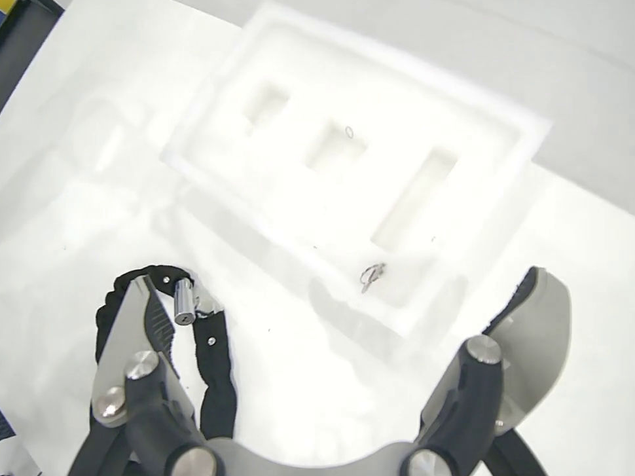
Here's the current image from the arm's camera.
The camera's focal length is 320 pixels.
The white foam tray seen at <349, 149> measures 20.4 centimetres across.
